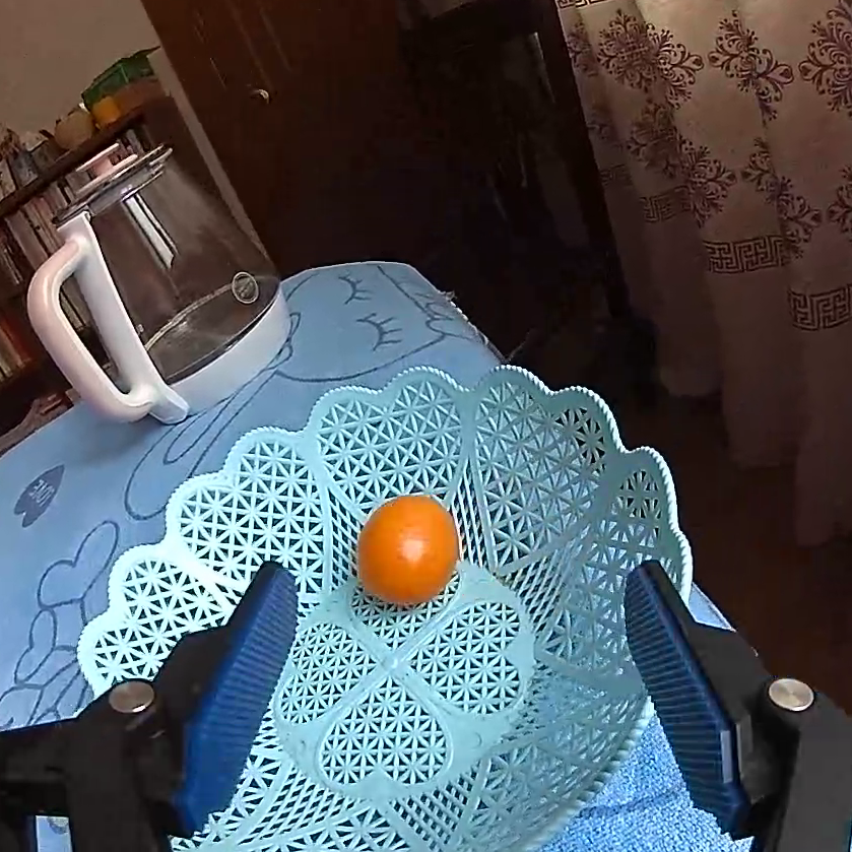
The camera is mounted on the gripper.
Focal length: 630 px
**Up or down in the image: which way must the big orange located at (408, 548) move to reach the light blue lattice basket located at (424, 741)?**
Down

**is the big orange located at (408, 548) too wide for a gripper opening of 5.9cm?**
Nope

